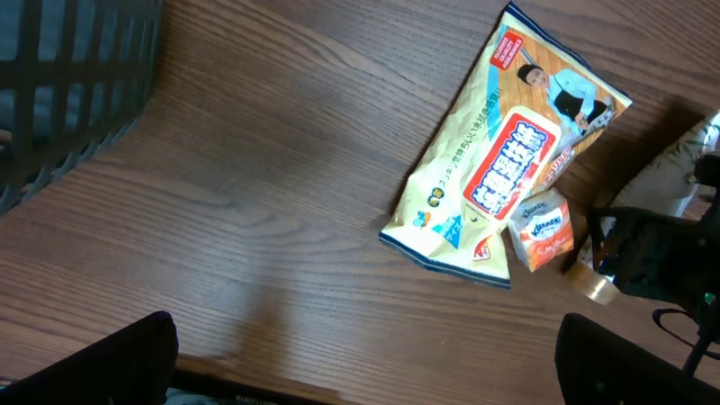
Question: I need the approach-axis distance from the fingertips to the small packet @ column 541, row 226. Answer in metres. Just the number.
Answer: 0.227

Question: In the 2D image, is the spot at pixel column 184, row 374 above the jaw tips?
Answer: no

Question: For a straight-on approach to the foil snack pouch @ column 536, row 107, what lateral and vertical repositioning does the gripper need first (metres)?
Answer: 0.154 right / 0.007 up

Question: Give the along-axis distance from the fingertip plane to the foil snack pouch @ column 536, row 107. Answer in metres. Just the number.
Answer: 0.256

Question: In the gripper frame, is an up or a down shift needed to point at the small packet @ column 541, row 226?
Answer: down

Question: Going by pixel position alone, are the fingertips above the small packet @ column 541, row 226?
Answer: no

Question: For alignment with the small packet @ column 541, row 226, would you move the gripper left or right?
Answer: right

